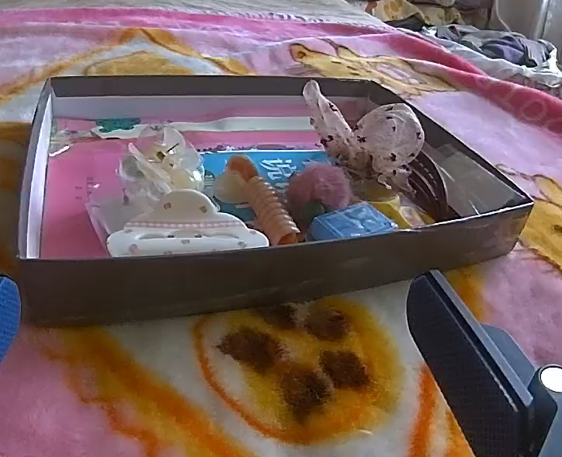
> how far past the pink bear-print blanket at (134,445) is point (355,351), depth-wise
I need it in centimetres.
5.7 centimeters.
> how far past the shallow dark cardboard tray at (274,286) is the spotted fabric bow at (375,130), depth-wise
I need it in centimetres.
6.1 centimeters.
> how far past point (442,367) is the pink pompom at (313,197), depth-wise
I need it in centimetres.
17.6 centimeters.
> how far past point (6,440) is point (368,255), depth-wise
I need it in centimetres.
9.2 centimeters.
> Checking: how far is point (526,266) from my camera right now? I need it in centimetres.
28.9 centimeters.
